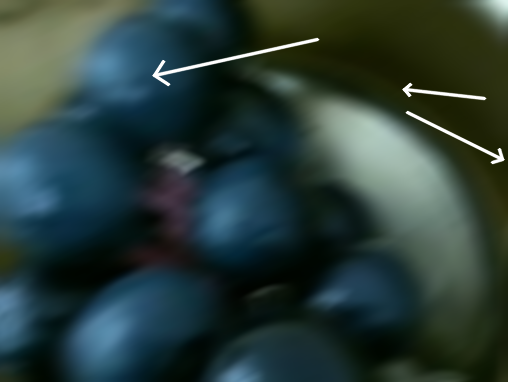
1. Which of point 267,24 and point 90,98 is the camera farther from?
point 267,24
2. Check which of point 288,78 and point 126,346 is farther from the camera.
point 288,78
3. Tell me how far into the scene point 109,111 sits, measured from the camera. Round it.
roughly 9 cm
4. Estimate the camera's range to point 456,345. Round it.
roughly 14 cm
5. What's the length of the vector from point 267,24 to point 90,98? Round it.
roughly 5 cm
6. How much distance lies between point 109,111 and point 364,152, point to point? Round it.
roughly 7 cm
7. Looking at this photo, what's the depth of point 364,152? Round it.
roughly 14 cm
